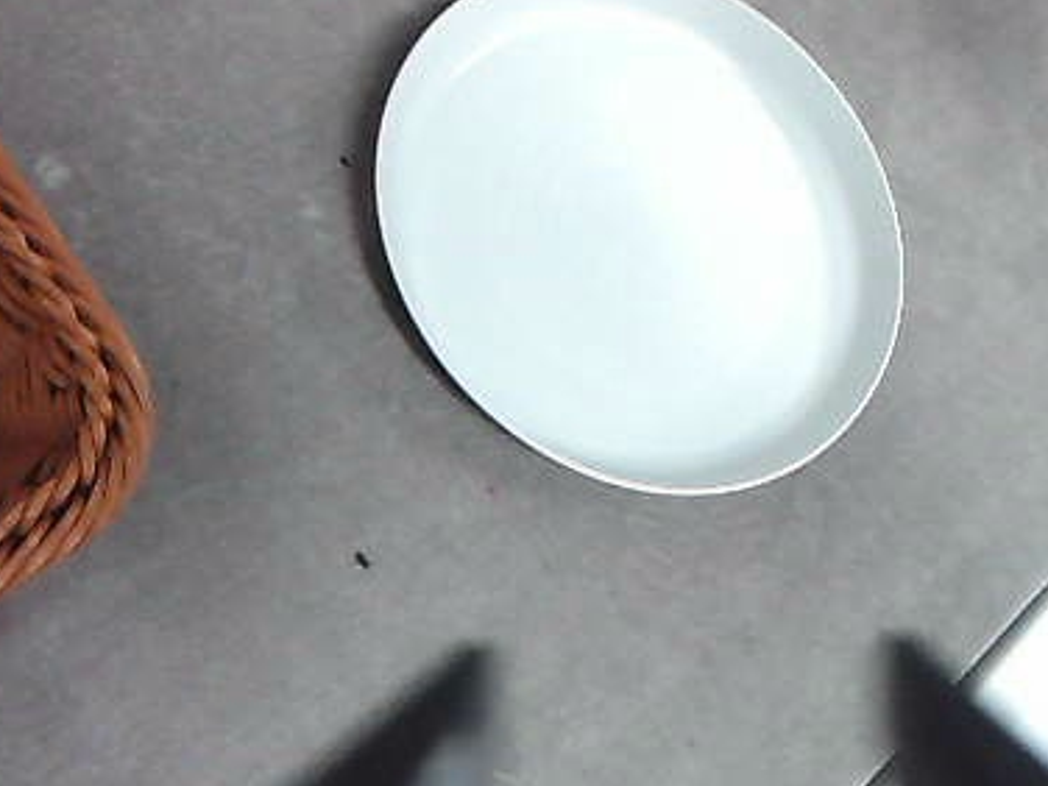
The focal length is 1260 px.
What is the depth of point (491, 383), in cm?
38.3
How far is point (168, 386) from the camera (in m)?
0.348
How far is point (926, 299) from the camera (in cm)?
47.3
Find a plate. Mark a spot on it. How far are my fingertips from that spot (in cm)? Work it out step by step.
Where the fingertips would meet: at (702, 673), depth ≈ 12.3 cm
Plate: at (452, 118), depth ≈ 40.3 cm
Forward = object depth - fingertip depth = 40.3 - 12.3 = 28.0 cm
Right of the fingertips ≈ -7.7 cm
Down from the fingertips ≈ -11.0 cm
Distance = √(forward² + right² + down²) = √(28.0² + (-7.7)² + (-11.0)²) = 31.1 cm
